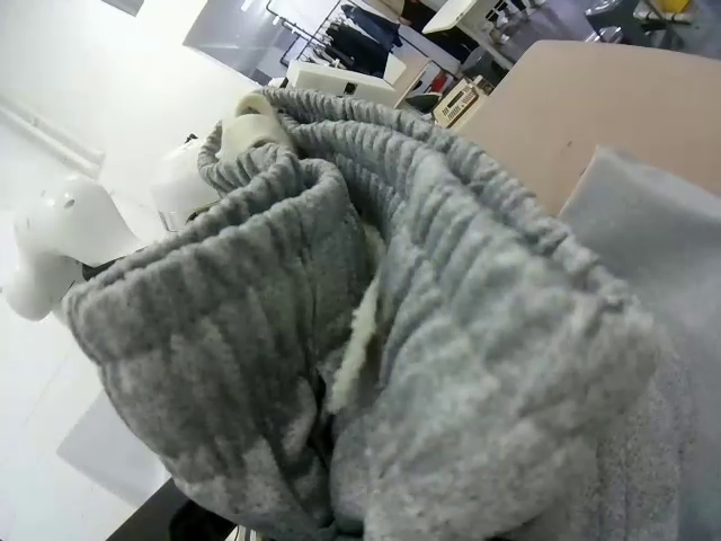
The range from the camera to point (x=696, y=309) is 200 millimeters.
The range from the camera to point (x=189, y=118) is 3647 millimeters.
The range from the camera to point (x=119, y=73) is 3241 millimeters.
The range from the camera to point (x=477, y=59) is 2421 millimeters.
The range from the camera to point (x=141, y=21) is 2987 millimeters.
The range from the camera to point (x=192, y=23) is 3103 millimeters.
